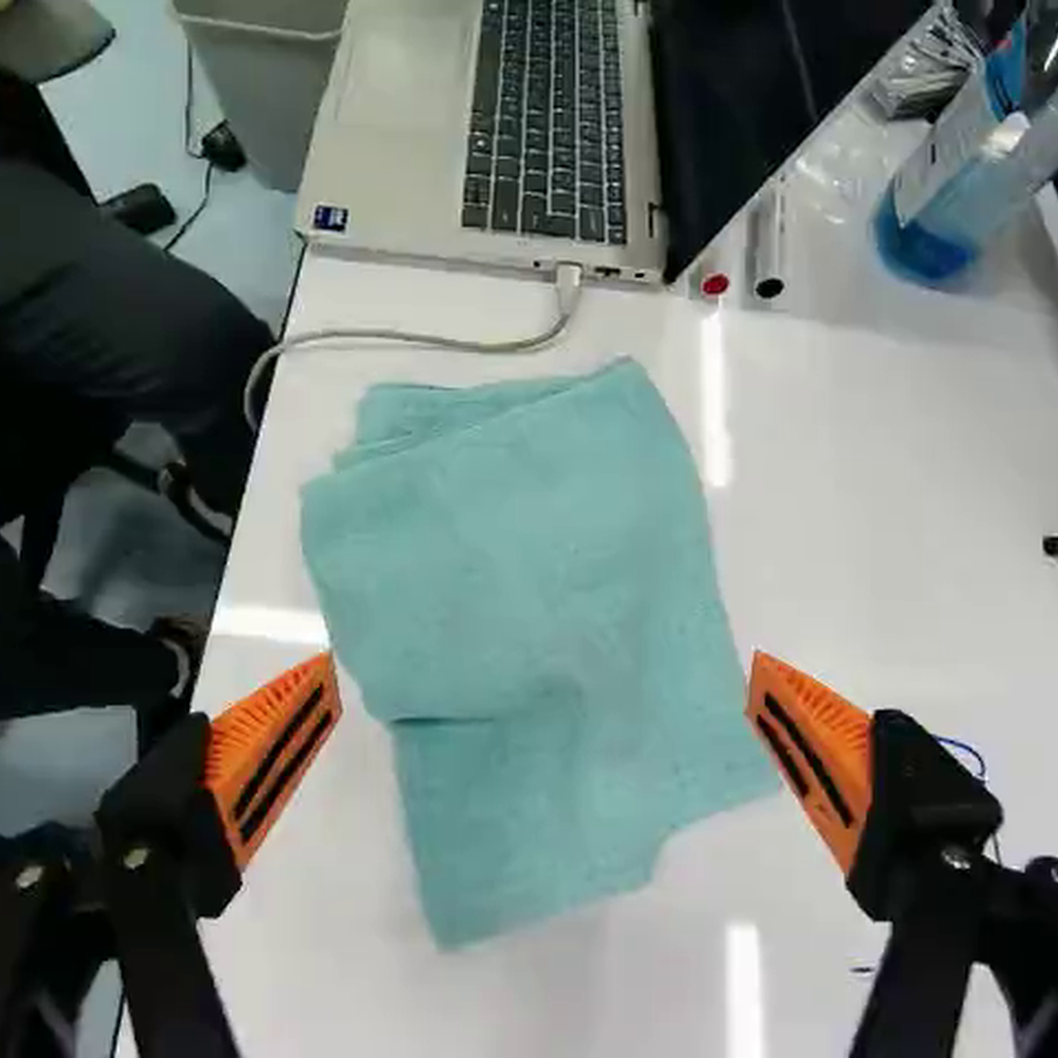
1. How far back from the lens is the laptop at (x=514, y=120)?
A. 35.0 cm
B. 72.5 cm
A. 35.0 cm
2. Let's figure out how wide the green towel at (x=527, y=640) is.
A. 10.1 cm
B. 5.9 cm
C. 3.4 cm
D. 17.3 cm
D. 17.3 cm
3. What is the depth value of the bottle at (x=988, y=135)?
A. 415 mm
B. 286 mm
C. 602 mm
B. 286 mm
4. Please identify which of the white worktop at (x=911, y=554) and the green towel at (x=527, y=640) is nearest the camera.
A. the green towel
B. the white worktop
A. the green towel
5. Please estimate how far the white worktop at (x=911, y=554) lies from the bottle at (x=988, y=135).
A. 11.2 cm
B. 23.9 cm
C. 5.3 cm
B. 23.9 cm
